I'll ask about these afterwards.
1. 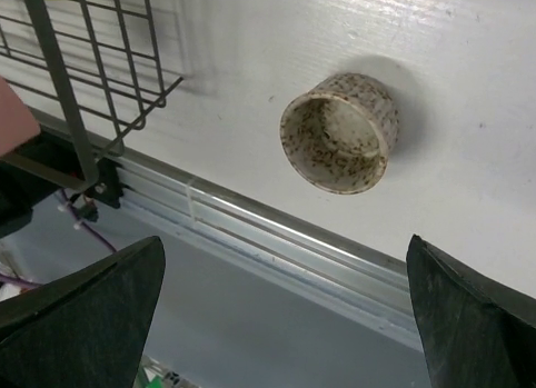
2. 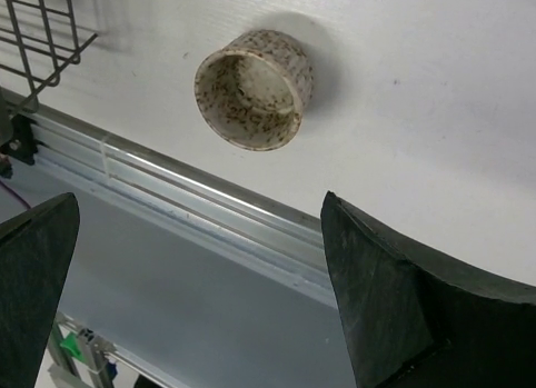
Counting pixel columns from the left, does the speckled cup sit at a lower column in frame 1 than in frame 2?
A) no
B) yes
A) no
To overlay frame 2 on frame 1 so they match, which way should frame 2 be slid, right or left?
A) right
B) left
A) right
